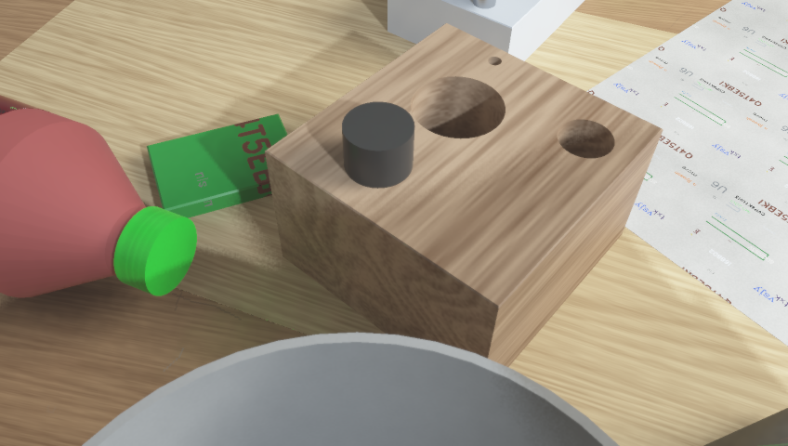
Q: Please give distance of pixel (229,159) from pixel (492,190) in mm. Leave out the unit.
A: 137
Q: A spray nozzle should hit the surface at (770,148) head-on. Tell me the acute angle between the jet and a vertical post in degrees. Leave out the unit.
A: 0
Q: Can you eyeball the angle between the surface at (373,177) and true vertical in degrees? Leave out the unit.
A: 0
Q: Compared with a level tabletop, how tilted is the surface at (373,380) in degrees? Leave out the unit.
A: 90
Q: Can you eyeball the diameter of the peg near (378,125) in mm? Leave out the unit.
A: 24
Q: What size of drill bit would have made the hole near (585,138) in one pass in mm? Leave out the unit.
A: 21
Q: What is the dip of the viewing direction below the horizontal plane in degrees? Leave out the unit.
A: 50
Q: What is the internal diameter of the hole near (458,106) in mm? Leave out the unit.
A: 36
